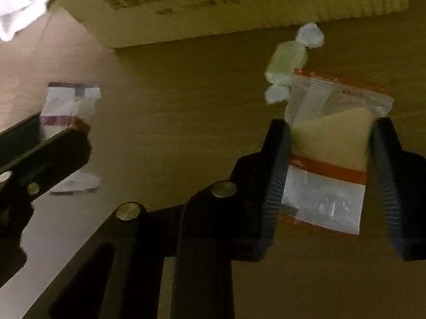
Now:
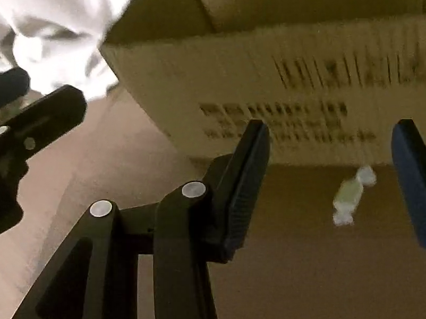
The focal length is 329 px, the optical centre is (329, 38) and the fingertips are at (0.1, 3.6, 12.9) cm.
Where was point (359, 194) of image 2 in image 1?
[300, 61]
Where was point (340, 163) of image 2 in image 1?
[275, 21]
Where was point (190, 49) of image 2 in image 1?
out of view
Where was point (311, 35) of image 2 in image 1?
out of view
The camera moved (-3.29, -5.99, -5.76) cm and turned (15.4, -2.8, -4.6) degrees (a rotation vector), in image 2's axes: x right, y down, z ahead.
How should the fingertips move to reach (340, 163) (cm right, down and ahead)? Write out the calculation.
In image 1: (275, 21)
Lens distortion: too large to triangulate
Depth ≈ 25.0 cm
Right of the camera ≈ 0.9 cm
Down from the camera ≈ 10.0 cm
Offset = (right, down, depth) - fingertips = (0.9, 10.0, 25.0) - (0.1, 3.6, 12.9) = (0.8, 6.4, 12.1) cm
If I closed now, would that point be between the fingertips? no
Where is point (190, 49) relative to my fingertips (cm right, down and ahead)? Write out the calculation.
In image 1: out of view, so can't triangulate
Depth ≈ 17.2 cm
Right of the camera ≈ -7.8 cm
Down from the camera ≈ 0.6 cm
Offset = (right, down, depth) - fingertips = (-7.8, 0.6, 17.2) - (0.1, 3.6, 12.9) = (-7.9, -3.0, 4.3) cm
If I closed now, would that point be between the fingertips? no
